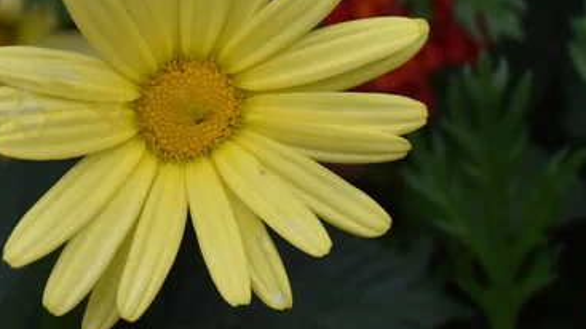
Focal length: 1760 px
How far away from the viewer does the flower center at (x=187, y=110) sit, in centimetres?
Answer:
22.6
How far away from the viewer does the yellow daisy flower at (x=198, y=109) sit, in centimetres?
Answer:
22.6
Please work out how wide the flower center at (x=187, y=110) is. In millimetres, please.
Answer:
13
